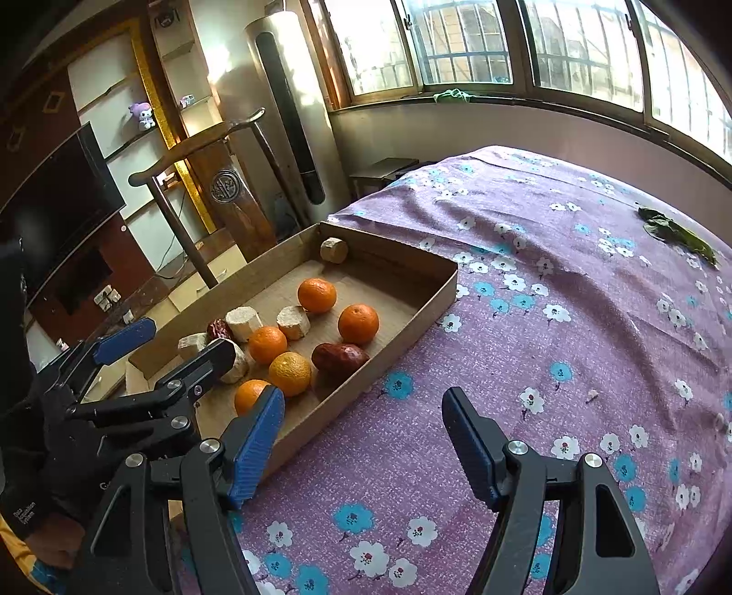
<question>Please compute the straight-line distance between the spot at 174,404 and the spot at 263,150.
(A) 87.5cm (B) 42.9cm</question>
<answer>A</answer>
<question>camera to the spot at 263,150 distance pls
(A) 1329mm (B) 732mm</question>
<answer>B</answer>
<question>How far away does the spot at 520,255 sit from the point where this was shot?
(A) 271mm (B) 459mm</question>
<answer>A</answer>
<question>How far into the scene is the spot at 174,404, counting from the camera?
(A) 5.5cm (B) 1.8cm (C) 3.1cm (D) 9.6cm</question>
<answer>D</answer>
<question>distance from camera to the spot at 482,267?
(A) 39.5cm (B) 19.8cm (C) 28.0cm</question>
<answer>C</answer>
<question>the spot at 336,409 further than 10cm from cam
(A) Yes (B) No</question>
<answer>A</answer>
